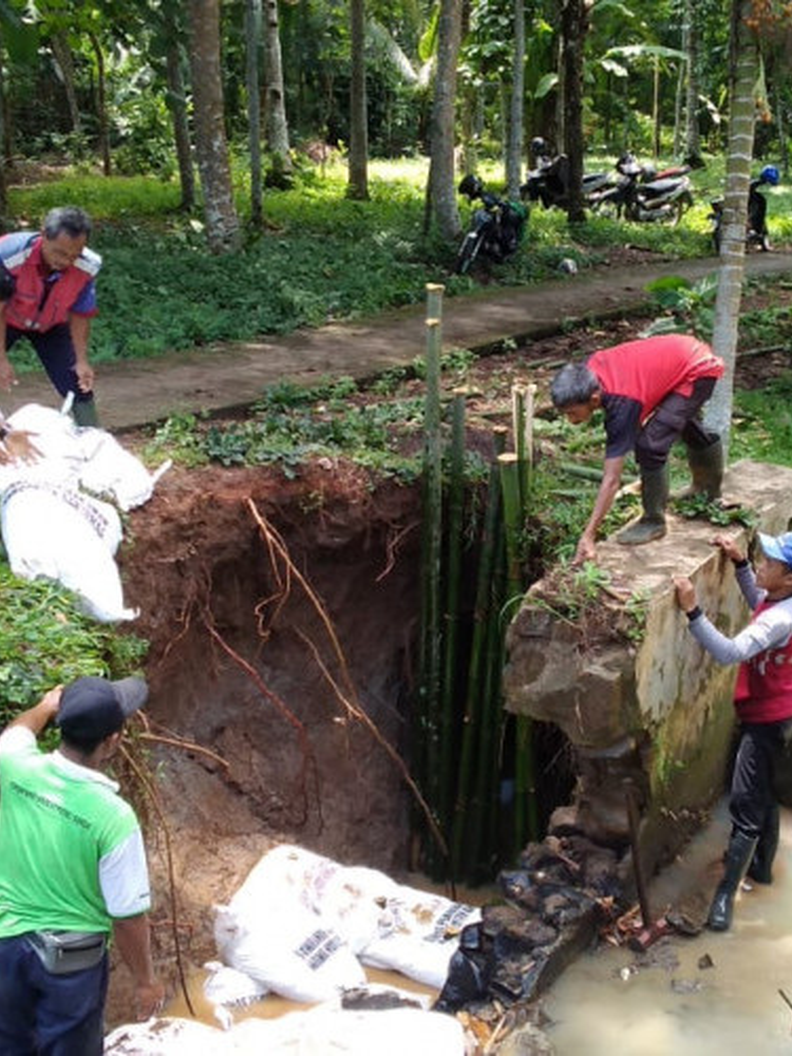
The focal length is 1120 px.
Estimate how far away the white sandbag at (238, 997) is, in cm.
459.8
